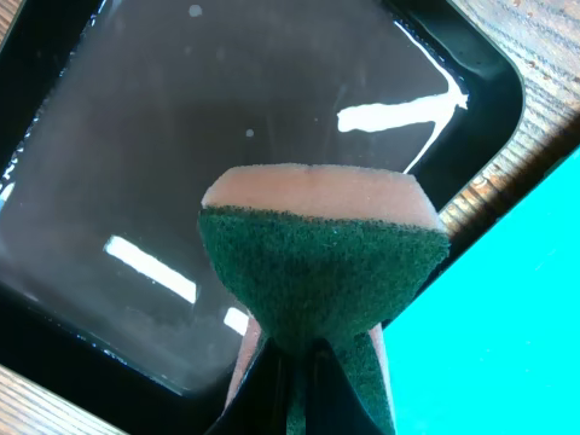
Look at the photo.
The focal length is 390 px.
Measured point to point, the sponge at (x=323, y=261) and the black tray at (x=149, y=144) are 15.6 cm apart.
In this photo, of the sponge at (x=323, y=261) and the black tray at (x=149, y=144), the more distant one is the black tray.
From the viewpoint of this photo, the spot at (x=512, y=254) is 22.6 cm away.
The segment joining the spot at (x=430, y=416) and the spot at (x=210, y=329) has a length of 16.3 cm.
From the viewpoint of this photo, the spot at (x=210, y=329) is 24.5 cm away.
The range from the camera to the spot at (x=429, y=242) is 8.3 cm.
